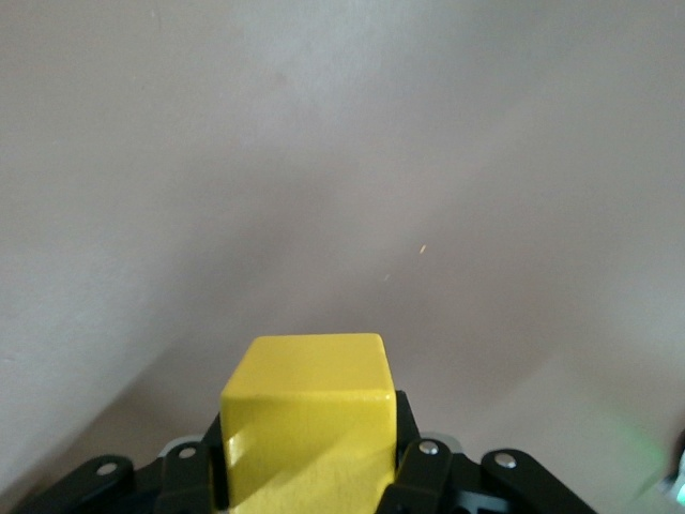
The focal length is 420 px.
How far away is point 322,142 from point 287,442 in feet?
0.943

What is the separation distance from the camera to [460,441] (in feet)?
1.585

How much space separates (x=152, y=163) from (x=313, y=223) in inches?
5.68

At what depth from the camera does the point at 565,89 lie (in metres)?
0.375

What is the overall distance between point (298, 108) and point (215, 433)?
0.286 metres

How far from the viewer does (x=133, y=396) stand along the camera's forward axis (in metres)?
0.405

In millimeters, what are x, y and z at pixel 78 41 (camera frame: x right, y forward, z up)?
(-202, 311, 165)

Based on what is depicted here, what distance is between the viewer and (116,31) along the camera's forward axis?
0.312 meters

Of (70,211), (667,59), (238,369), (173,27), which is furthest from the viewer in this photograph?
(667,59)

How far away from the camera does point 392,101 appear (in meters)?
0.357

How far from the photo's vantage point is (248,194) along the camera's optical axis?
36.4 cm

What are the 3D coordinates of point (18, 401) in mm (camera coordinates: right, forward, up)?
(-310, 390, -135)

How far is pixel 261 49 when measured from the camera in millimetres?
331

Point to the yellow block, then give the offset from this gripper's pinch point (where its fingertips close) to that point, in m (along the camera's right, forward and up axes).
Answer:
(308, 423), offset (0.001, -0.049, 0.014)

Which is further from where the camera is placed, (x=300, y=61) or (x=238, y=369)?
(x=300, y=61)

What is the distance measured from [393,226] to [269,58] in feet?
0.589

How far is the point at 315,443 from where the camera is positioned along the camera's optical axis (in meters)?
0.115

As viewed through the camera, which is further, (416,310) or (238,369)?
(416,310)
